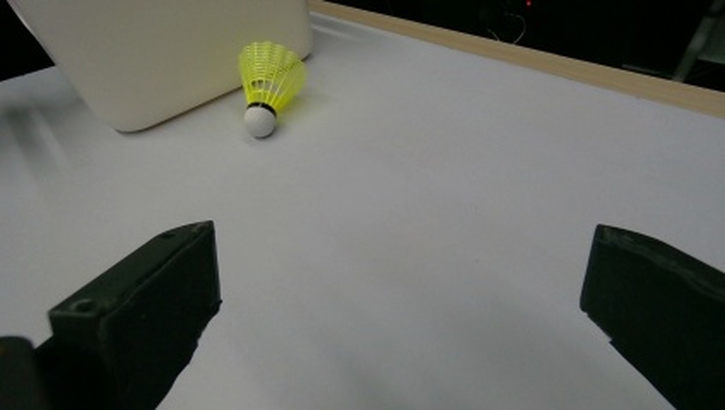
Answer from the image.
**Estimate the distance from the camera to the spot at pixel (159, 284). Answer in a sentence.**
The z-distance from the camera to the spot at pixel (159, 284) is 5.9 centimeters.

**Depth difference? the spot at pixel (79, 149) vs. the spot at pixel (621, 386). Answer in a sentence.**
From the viewpoint, the spot at pixel (79, 149) is farther than the spot at pixel (621, 386) by approximately 18.9 centimeters.

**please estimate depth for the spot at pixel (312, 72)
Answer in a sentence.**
From the lens, the spot at pixel (312, 72) is about 42.0 centimeters away.

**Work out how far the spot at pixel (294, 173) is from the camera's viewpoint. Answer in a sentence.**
From where the picture was taken, the spot at pixel (294, 173) is about 28.9 centimeters away.

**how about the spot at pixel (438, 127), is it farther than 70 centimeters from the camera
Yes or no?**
no

